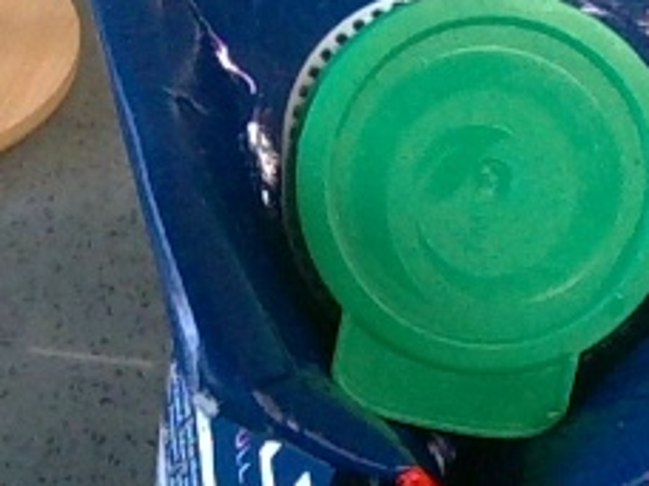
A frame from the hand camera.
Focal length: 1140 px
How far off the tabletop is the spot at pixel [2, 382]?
0.0 cm
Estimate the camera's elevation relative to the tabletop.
24.0 cm
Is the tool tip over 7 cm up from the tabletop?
Yes
